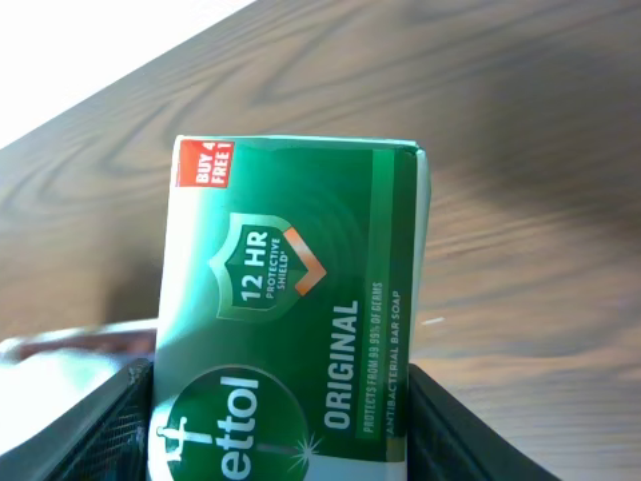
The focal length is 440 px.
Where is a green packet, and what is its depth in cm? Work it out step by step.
Pixel: (298, 218)
Edge pixels: (160, 300), (413, 322)
Size in pixels = √((413 − 160)² + (322 − 300)²) = 254 px
Real size ≈ 4.8 cm
Distance = focal length × real size ÷ size in pixels = 440 × 4.8 ÷ 254 = 8.3 cm
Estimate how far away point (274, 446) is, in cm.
7.6
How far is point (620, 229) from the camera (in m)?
0.222
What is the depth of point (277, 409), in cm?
7.8
